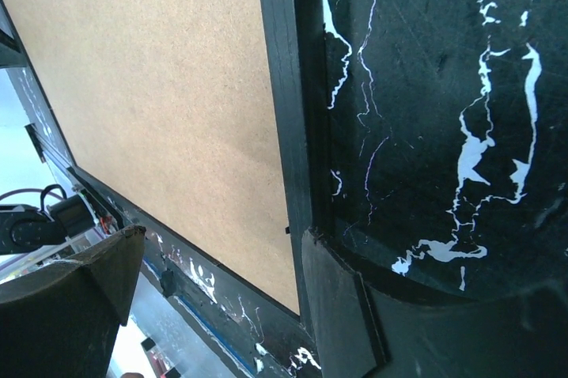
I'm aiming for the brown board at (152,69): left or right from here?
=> left
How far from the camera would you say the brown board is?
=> 21.2 cm
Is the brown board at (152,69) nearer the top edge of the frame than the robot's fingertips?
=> yes
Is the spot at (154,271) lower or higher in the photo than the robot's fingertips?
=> lower
